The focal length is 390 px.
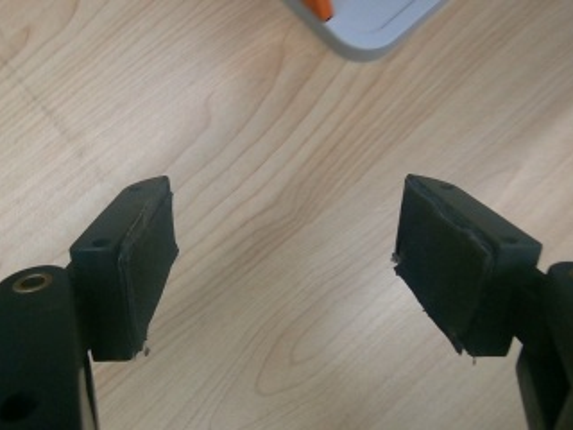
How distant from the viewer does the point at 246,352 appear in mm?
183

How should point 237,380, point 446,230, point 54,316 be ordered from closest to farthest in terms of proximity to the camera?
point 54,316 → point 446,230 → point 237,380

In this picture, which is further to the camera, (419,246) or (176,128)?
(176,128)

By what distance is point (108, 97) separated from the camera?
197 millimetres

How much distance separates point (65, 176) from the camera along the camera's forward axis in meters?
0.189

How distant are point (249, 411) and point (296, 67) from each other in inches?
6.83

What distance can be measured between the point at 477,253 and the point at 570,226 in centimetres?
16.3

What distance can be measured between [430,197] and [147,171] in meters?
0.143

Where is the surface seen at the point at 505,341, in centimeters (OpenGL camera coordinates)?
(4.5, -2.6, -8.3)

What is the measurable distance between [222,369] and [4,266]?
0.118 m

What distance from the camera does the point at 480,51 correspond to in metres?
0.216

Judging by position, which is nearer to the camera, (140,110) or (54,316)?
(54,316)

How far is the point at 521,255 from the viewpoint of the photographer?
76 millimetres

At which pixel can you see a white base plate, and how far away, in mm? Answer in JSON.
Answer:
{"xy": [369, 22], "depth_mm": 204}

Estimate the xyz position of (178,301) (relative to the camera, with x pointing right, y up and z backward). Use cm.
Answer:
(-5.2, -4.2, -18.3)

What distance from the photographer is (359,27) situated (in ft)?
0.664

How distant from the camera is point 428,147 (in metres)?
0.205

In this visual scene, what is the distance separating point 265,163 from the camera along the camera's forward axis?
0.647 ft
